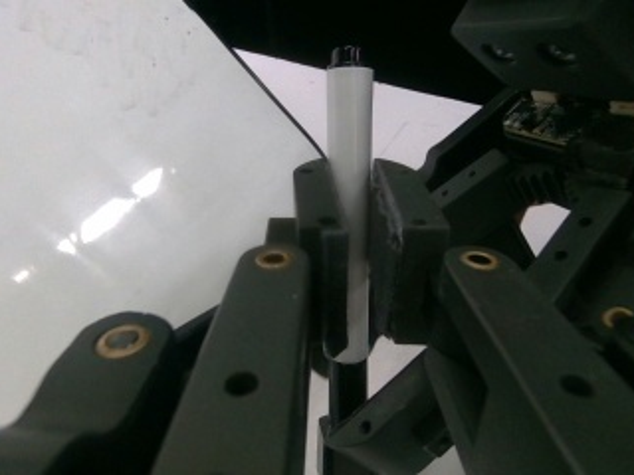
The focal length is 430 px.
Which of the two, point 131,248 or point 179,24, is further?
point 179,24

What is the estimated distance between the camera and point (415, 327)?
9.1 centimetres

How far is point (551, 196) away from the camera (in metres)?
0.130

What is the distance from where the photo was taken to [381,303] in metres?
0.098

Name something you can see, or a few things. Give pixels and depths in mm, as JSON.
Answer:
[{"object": "white marker", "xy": [349, 179], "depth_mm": 108}]

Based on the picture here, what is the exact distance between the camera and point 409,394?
0.359 feet

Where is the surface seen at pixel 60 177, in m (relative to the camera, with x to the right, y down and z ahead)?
(-0.108, -0.025, 0.181)

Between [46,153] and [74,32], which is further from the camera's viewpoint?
[74,32]

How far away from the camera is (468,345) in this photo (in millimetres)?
68

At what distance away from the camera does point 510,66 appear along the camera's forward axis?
0.369ft

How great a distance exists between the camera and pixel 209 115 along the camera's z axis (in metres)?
0.234

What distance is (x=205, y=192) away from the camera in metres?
0.217

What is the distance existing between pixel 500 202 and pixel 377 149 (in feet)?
0.752

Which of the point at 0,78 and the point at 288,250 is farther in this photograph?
the point at 0,78

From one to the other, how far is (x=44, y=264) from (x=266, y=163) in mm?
122

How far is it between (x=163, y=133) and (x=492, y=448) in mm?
202

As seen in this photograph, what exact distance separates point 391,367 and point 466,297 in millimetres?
163

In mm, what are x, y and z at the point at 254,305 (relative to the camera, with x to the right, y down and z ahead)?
(-10, 11, 67)
